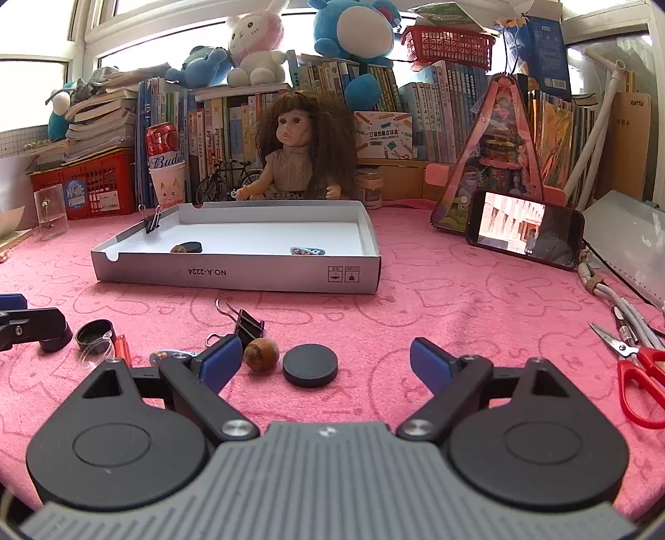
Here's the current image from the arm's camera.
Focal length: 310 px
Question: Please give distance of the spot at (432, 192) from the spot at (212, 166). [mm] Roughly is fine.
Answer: 472

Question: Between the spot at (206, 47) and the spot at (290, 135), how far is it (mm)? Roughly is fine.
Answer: 423

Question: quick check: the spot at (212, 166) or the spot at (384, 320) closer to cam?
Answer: spot at (384, 320)

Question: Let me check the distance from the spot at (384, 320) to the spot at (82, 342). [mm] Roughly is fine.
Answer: 236

